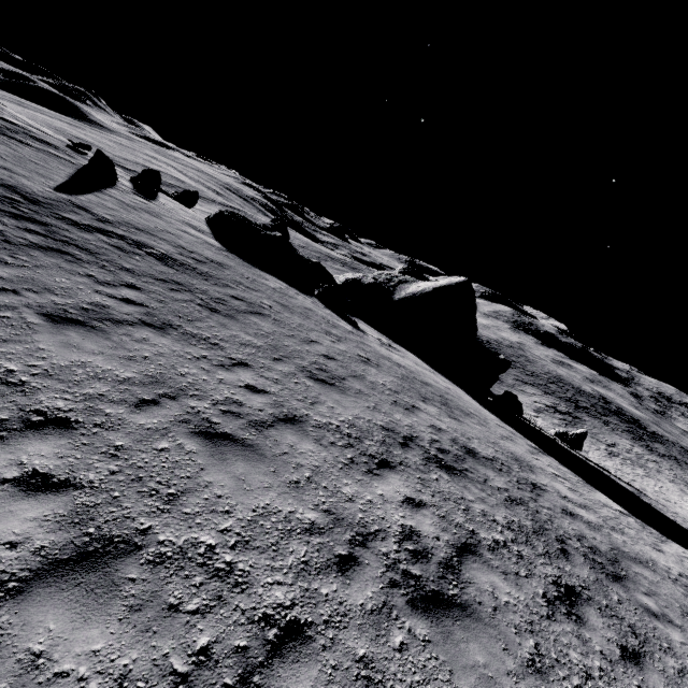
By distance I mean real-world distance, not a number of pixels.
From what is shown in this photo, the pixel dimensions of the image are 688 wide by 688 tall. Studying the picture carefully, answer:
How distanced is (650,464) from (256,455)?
184ft

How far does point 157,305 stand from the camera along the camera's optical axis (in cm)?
924

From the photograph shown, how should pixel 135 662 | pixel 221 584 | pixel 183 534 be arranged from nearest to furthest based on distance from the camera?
pixel 135 662 < pixel 221 584 < pixel 183 534

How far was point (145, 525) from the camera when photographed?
4.08m

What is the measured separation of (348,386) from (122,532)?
6.95m

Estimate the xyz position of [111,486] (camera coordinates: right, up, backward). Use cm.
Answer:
(-292, -178, -431)

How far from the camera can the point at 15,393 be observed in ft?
16.0

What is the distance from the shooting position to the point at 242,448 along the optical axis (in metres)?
5.92

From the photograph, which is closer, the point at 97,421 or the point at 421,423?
the point at 97,421

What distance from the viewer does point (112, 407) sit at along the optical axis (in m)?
5.44

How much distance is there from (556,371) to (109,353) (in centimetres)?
8056

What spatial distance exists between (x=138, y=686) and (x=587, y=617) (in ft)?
23.3

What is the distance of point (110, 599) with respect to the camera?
332cm

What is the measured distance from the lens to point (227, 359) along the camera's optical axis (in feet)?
27.6

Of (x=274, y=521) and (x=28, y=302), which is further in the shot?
(x=28, y=302)

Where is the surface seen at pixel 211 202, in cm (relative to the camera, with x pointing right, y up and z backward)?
(-2841, 3026, -7362)

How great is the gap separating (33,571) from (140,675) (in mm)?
1405

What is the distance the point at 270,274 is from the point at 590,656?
18.9m

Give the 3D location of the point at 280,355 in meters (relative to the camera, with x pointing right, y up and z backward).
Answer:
(-1.86, -0.33, -10.01)

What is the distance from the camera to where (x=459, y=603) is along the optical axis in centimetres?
509

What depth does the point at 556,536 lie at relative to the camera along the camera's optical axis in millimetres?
8109

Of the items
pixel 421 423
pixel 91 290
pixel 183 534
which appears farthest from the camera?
pixel 421 423

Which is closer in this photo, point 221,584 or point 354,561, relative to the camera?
point 221,584
